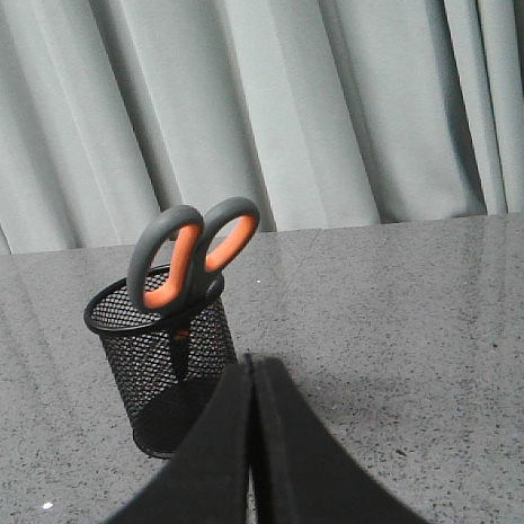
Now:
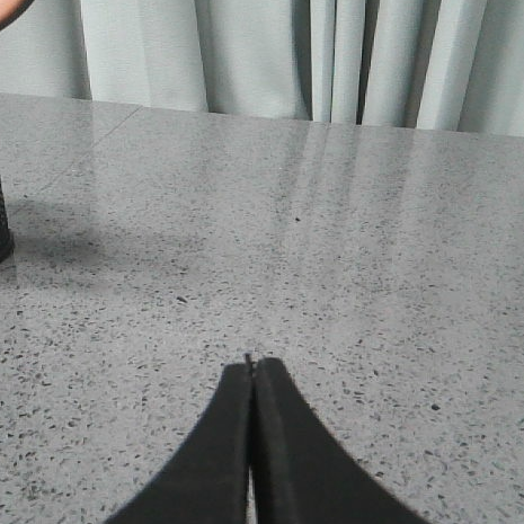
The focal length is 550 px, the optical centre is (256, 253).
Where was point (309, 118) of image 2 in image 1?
[483, 212]
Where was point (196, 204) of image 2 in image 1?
[391, 338]
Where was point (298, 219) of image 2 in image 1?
[495, 344]
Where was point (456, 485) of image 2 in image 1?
out of view
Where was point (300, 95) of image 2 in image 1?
[469, 187]
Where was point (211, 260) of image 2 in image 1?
[419, 405]
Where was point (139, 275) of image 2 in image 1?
[357, 427]
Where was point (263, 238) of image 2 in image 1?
[464, 372]
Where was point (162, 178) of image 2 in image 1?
[355, 311]
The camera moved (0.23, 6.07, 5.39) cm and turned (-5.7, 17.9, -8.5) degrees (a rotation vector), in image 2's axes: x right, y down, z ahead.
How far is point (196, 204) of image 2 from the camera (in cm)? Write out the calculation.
In image 1: (391, 338)
Lens distortion: small
Corrected for the turn = (391, 338) rotated by (5.7, -17.9, 8.5) degrees = (207, 287)
Disparity in y = 287 − 204 = 83 px
Pixels from centre = 287 − 253 = 34 px
Depth = (focal length × move down − pixels from centre × move ahead) / disparity = (550 × 6.07 − 34 × 5.39) / 83 = (3338.5 − 183.26) / 83 = 3155.24 / 83 = 38.0 cm
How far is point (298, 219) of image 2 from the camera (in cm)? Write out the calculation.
In image 1: (495, 344)
Lens distortion: small
Corrected for the turn = (495, 344) rotated by (5.7, -17.9, 8.5) degrees = (298, 303)
Disparity in y = 303 − 219 = 84 px
Pixels from centre = 303 − 253 = 50 px
Depth = (focal length × move down − pixels from centre × move ahead) / disparity = (550 × 6.07 − 50 × 5.39) / 84 = (3338.5 − 269.5) / 84 = 3069 / 84 = 36.5 cm
